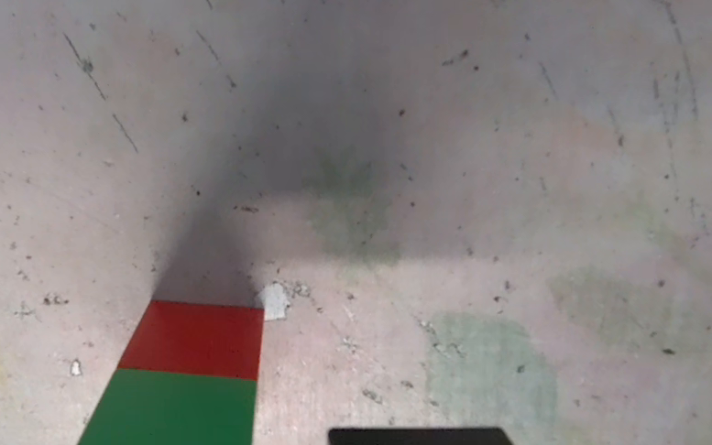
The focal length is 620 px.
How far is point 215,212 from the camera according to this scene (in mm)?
163

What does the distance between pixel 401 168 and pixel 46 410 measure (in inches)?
4.85

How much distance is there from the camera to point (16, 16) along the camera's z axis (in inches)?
5.73

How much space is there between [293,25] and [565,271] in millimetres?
92

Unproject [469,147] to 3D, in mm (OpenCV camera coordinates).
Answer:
(26, -16, 167)

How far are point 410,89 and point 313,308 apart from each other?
2.30 inches

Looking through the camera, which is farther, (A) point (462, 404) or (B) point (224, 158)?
(A) point (462, 404)

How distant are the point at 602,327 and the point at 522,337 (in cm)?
2.0

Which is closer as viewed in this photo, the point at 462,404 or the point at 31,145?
the point at 31,145

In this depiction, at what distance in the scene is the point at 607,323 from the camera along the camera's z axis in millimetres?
182

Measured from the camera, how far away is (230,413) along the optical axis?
4.77 inches

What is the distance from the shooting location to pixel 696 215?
178 millimetres

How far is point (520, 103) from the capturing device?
16.6cm

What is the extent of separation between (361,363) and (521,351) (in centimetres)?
4.3

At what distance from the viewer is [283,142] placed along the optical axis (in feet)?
0.53

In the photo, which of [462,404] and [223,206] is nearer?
[223,206]

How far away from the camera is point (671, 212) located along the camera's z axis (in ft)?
0.58

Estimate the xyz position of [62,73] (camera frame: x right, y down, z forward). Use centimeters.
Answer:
(-7.5, -3.6, 15.0)

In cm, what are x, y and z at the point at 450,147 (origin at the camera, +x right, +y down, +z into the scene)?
(2.2, -1.6, 16.6)

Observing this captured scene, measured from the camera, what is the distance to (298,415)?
179mm
